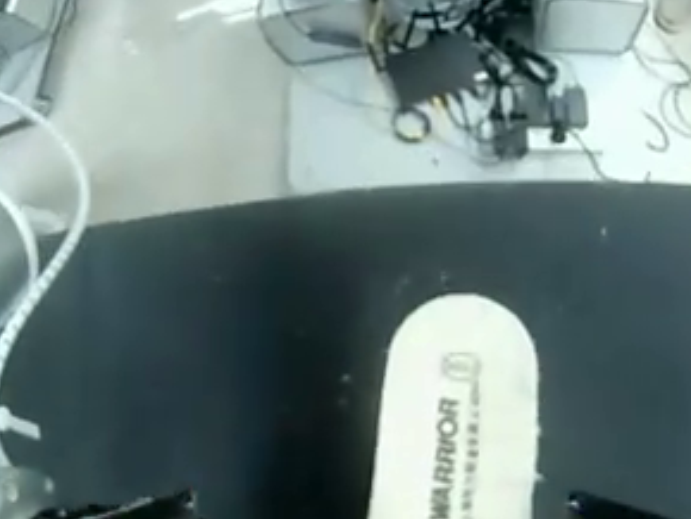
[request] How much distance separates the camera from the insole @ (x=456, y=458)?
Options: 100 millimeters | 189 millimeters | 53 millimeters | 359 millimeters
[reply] 189 millimeters
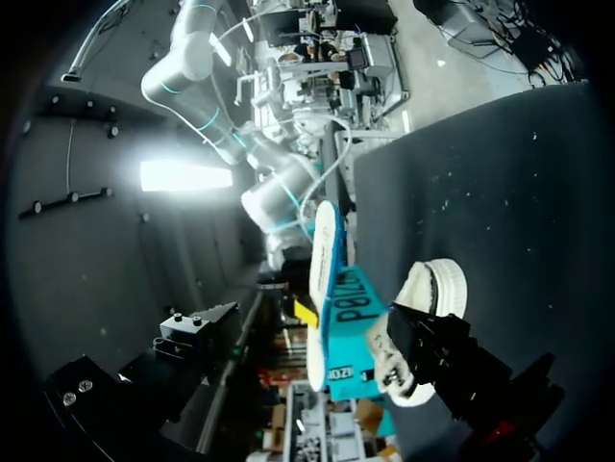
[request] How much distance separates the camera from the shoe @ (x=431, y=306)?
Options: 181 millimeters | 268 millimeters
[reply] 181 millimeters
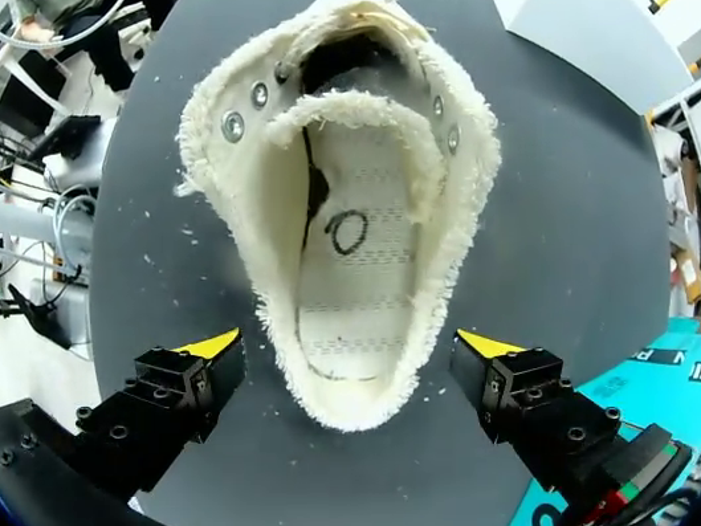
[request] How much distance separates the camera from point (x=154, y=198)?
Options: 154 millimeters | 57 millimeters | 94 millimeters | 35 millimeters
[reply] 154 millimeters
